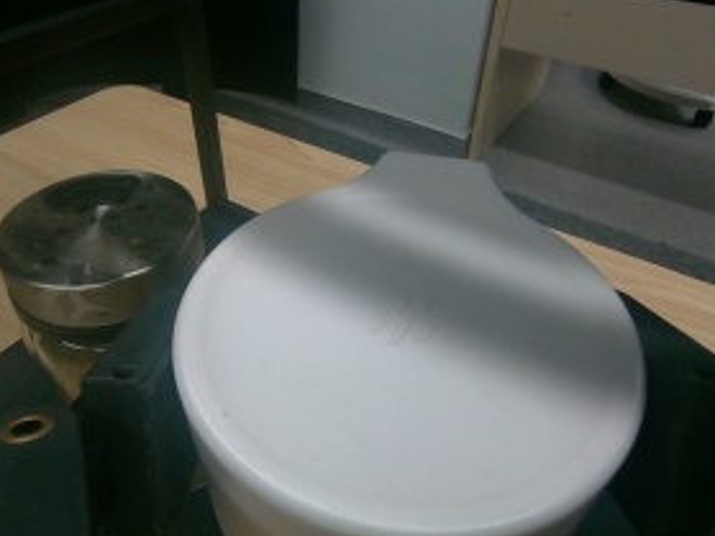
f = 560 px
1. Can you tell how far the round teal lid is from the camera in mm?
I can't answer that: there isn't a round teal lid in the photo.
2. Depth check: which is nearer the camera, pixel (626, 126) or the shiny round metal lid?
the shiny round metal lid
